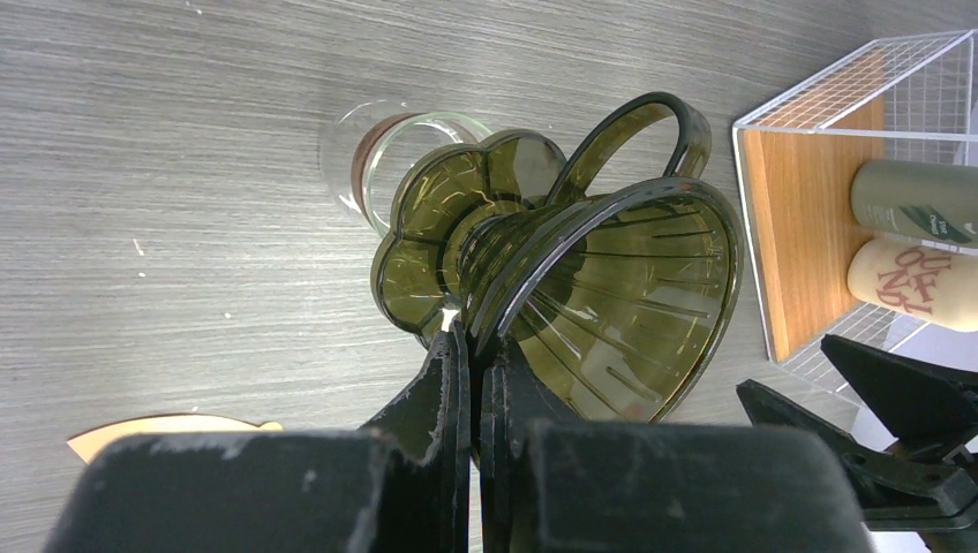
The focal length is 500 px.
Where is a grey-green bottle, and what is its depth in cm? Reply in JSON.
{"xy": [915, 198], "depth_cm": 47.9}
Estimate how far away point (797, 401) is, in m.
0.65
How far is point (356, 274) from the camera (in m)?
0.37
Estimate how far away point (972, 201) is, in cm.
44.3
